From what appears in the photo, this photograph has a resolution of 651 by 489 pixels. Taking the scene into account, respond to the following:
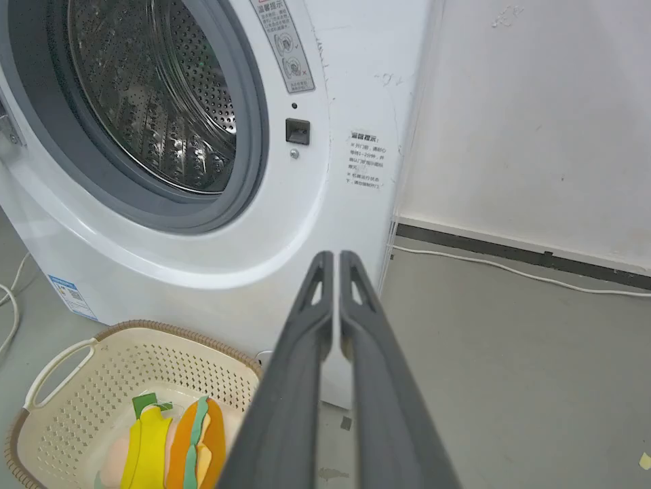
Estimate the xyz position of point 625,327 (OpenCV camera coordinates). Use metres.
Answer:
(0.680, 0.189, 0.724)

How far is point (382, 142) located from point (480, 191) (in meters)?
0.636

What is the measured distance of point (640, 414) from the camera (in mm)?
580

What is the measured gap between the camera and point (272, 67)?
0.902ft

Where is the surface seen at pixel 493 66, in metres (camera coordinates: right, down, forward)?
(0.339, -0.360, 0.653)

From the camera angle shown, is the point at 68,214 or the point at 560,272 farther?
the point at 560,272

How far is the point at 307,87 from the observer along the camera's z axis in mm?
275

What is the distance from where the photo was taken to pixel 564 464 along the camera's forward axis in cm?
51.9

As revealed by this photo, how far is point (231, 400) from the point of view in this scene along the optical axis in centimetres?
55.3

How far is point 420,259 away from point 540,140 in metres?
0.384

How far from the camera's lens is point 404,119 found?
0.816ft

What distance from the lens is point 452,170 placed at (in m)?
0.796

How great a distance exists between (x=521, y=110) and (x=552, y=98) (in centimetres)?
5.7

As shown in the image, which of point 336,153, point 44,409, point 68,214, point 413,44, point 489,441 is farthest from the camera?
point 489,441

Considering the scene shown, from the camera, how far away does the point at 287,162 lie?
32.5 centimetres

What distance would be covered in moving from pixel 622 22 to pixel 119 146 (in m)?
0.880

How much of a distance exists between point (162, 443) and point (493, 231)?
0.830m

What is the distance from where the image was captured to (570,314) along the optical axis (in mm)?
749

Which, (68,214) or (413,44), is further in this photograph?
(68,214)

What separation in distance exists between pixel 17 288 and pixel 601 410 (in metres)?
1.262

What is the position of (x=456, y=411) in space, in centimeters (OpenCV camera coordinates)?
(23.4, 29.6, 58.4)

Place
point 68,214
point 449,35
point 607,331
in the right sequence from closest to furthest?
1. point 68,214
2. point 449,35
3. point 607,331

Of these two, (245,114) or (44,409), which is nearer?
(245,114)
